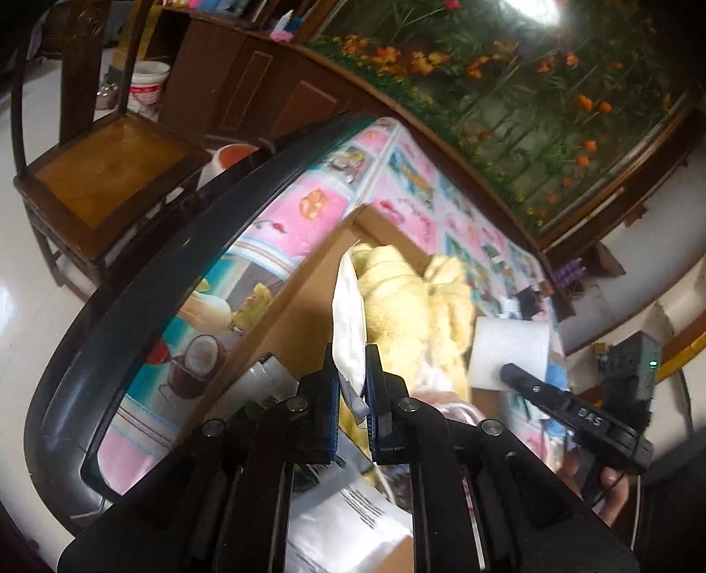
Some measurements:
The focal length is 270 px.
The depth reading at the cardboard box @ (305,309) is 192mm.
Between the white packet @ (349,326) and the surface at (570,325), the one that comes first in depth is the white packet @ (349,326).
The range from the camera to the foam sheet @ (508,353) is 204mm.
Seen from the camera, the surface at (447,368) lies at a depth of 206mm.
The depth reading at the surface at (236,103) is 1134mm.
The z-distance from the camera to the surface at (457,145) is 1207mm.
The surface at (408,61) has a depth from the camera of 950mm.
